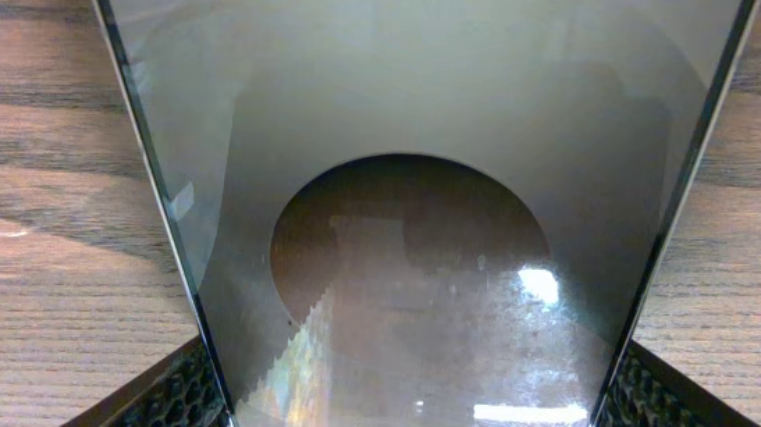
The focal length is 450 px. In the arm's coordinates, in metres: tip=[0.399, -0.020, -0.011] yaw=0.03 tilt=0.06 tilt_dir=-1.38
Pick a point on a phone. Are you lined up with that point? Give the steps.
Phone: pixel (423, 113)
Where the gripper would land: (420, 359)
Error right in the image ≈ 0.001 m
Error up in the image ≈ 0.055 m
Image right, in the arm's axes = (cos(yaw), sin(yaw)) = (cos(0.03), sin(0.03)) = (1.000, 0.030)
Image up, in the arm's axes = (-sin(yaw), cos(yaw)) = (-0.030, 1.000)
Move = error right × image right + error up × image up = 0.001 × (1.000, 0.030) + 0.055 × (-0.030, 1.000) = (-0.001, 0.055) m
Target = tip + move = (0.399, -0.020) + (-0.001, 0.055) = (0.398, 0.035) m
Distance to move = √((-0.001)² + 0.055²) = 0.055 m
Lined up (within 0.02 m)? 0.055 ≥ 0.02, so no
